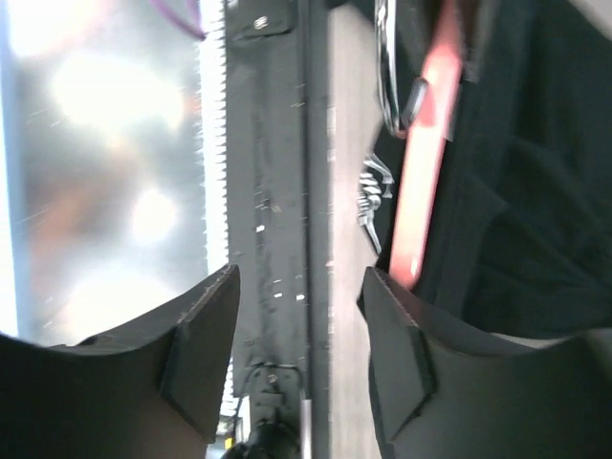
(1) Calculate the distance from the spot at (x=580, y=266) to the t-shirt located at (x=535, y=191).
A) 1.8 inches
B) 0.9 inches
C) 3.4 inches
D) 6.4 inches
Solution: C
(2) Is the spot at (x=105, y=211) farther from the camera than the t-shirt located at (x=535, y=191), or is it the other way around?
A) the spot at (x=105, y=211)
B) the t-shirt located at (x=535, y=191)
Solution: A
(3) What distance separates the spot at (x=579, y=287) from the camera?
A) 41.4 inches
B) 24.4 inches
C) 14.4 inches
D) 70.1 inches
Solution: C
